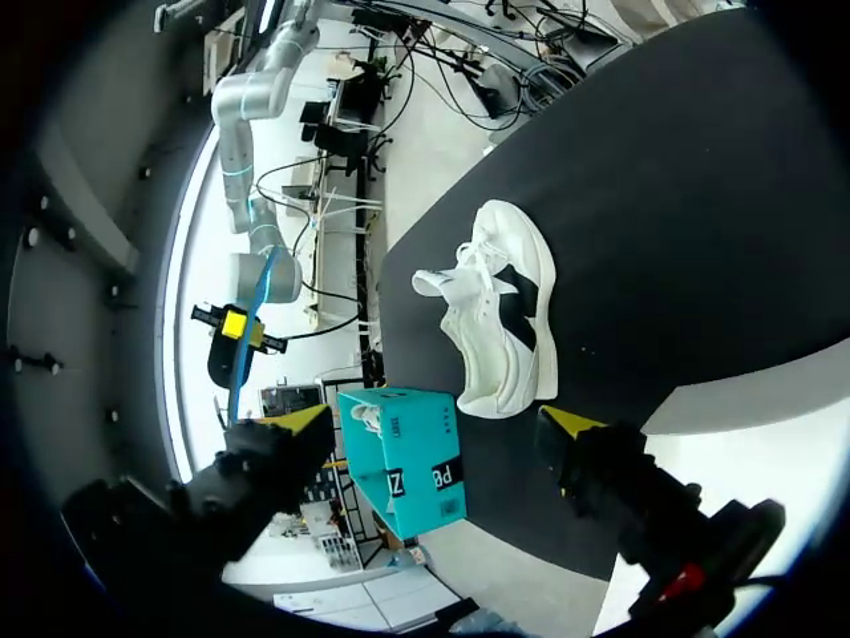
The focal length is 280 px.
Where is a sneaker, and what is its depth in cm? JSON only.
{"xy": [497, 291], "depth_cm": 30.7}
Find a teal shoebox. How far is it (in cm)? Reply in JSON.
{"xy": [400, 431], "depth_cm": 46.4}
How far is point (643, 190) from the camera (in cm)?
21.6
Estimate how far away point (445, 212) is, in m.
0.56
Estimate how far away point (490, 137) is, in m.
1.02
